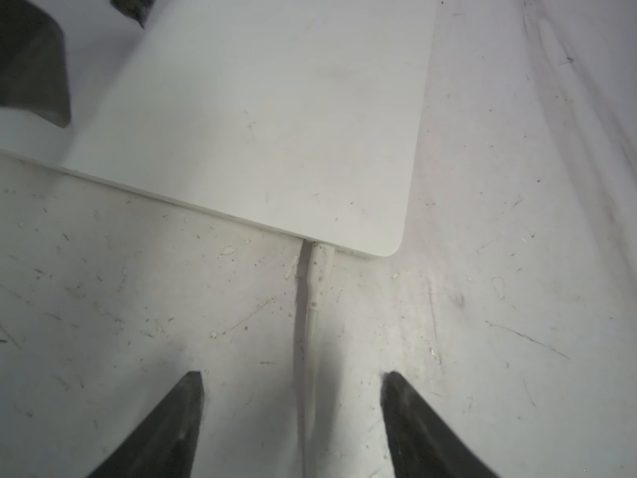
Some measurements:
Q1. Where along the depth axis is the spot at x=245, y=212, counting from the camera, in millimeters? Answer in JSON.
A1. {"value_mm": 132}

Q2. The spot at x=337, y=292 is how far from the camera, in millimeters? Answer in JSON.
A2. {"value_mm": 132}

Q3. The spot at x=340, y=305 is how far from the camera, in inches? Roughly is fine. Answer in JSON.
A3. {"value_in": 5}

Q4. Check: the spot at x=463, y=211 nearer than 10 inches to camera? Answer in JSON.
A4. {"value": true}

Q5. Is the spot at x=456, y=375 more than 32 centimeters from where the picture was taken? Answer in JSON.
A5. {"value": false}

